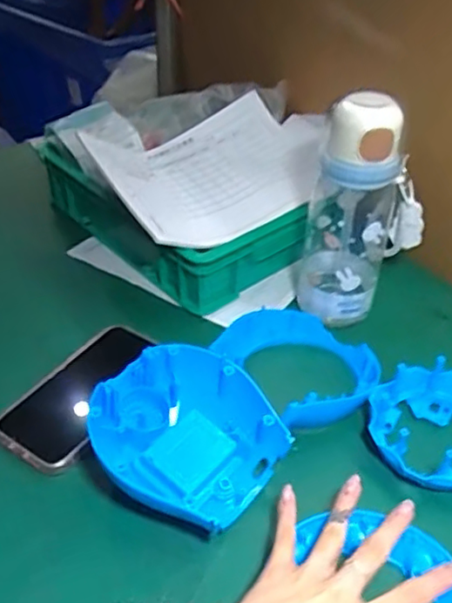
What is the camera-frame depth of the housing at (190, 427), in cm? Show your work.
Opposite edges: (99, 383), (250, 504)
Physical span across the view ~ 14.8 cm
Span in the image = sqrt((250 - 99)**2 + (504 - 383)**2) = 193 px
Focal length ~ 610 px
Distance = focal length * physical span / span in the image = 610 * 14.8 / 193 = 46.8 cm
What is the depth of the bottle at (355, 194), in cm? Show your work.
Opposite edges: (384, 92), (339, 326)
Physical span across the view ~ 22.0 cm
Span in the image = sqrt((384 - 339)**2 + (326 - 92)**2) = 238 px
Distance = focal length * physical span / span in the image = 610 * 22.0 / 238 = 56.4 cm
